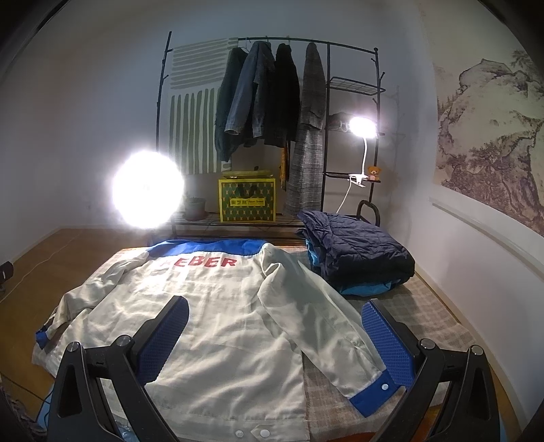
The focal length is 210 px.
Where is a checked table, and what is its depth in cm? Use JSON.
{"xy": [425, 313], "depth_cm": 45.0}
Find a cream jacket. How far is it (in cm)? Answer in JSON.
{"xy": [221, 323], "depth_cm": 42.9}
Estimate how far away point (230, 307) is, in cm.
48.1
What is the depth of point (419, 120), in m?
1.088
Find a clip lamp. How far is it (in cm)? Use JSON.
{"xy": [362, 128], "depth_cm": 89.8}
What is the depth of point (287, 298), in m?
0.509
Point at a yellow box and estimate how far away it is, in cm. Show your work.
Position in the image: (247, 201)
Opposite edges: (219, 200), (276, 199)
Size in pixels = √((276 - 219)² + (200 - 199)²) = 57 px
Actual size ≈ 34.2 cm
Distance from the camera = focal length · actual size / size in pixels = 210 · 34.2 / 57 = 126.0 cm
